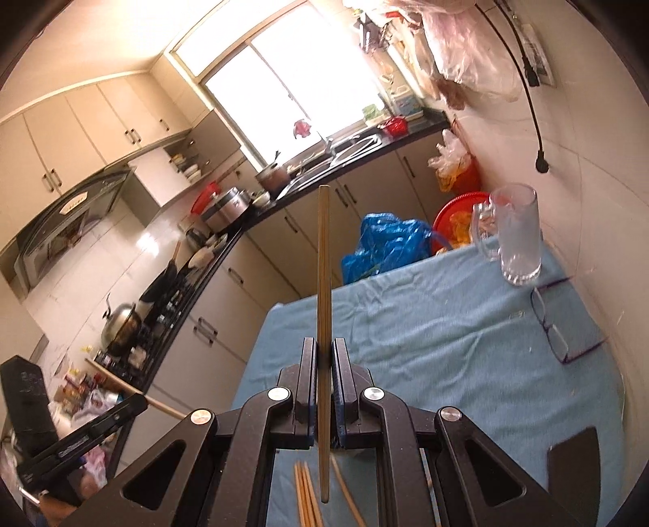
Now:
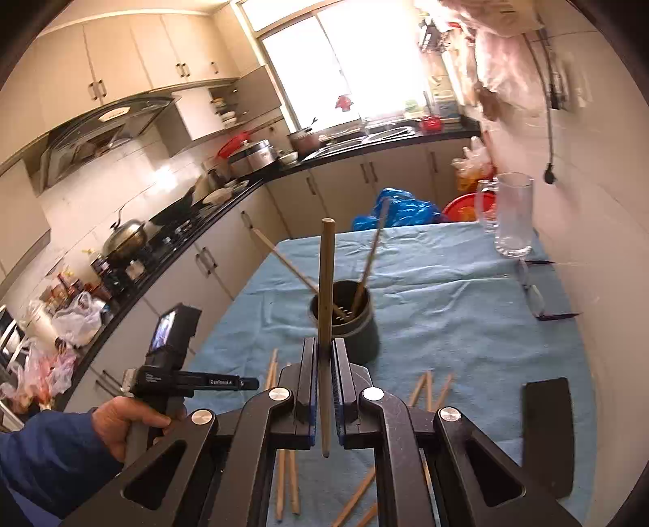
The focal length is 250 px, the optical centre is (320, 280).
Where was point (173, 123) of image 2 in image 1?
[138, 193]
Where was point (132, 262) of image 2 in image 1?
[133, 349]
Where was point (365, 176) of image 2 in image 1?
[343, 200]
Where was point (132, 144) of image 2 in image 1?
[103, 224]
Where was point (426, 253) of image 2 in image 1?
[427, 303]
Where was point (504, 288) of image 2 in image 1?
[521, 331]
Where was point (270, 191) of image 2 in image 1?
[252, 239]
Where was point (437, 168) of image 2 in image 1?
[413, 172]
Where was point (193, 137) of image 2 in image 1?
[160, 203]
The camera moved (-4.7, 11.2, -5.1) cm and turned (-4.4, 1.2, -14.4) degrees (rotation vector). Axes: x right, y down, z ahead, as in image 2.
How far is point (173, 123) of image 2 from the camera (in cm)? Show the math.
Match in image 1: (138, 193)
Lens distortion: too large to triangulate
Depth by eye ≈ 124.2 cm
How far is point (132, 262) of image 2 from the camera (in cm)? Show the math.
Match in image 1: (133, 349)
Lens distortion: too large to triangulate
Depth by eye ≈ 92.7 cm
